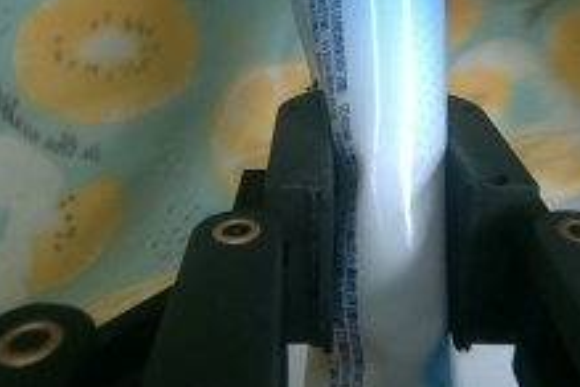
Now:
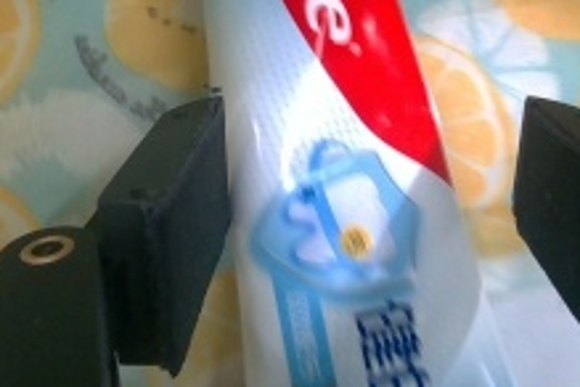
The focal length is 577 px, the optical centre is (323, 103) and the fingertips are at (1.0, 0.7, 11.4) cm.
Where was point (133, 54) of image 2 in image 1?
[43, 96]
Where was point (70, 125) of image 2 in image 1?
out of view
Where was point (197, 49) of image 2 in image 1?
[101, 86]
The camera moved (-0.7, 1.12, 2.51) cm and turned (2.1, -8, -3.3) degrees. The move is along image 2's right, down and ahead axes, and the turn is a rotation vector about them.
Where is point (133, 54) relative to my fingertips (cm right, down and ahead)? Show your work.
Same point in image 1: (43, 96)
Lens distortion: small
With the camera's turn undone = (43, 96) rotated by (-2.1, 8, 3.3) degrees = (137, 104)
Parallax in y = 104 - 54 = 50 px
Pixels from centre = 104 - 103 = 1 px
Depth = (focal length · move down - pixels from centre · move ahead) / parallax = (577 · 1.12 - 1 · 2.51) / 50 = (646.24 - 2.51) / 50 = 643.73 / 50 = 12.9 cm
Right of the camera = (x - centre x) · depth / focal length = (133 - 323) · 12.9 / 577 = -4.2 cm
Down from the camera = (y - centre y) · depth / focal length = (54 - 103) · 12.9 / 577 = -1.1 cm
From the fingertips = (right, down, depth) - fingertips = (-4.2, -1.1, 12.9) - (1.0, 0.7, 11.4) = (-5.2, -1.8, 1.5) cm
Is that point where the fingertips would close? no
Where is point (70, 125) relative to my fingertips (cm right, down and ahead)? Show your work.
Same point in image 1: out of view, so can't triangulate
Depth ≈ 12.7 cm
Right of the camera = (x - centre x) · depth / focal length = (70 - 323) · 12.7 / 577 = -5.6 cm
Down from the camera = (y - centre y) · depth / focal length = (125 - 103) · 12.7 / 577 = 0.5 cm
From the fingertips = (right, down, depth) - fingertips = (-5.6, 0.5, 12.7) - (1.0, 0.7, 11.4) = (-6.6, -0.2, 1.3) cm
Is that point where the fingertips would close? no
